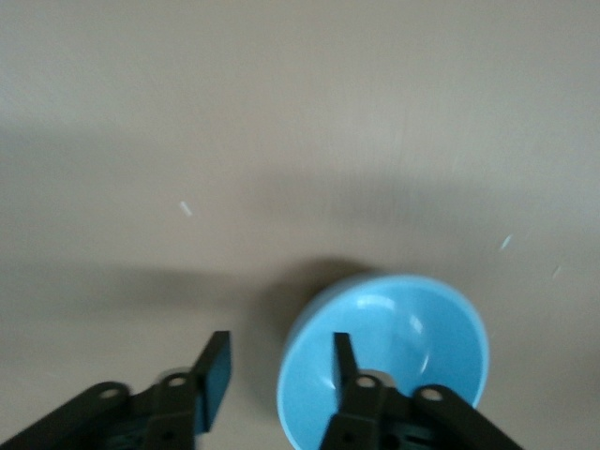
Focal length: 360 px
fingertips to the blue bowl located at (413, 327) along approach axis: 85 millimetres
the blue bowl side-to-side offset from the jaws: right by 87 millimetres
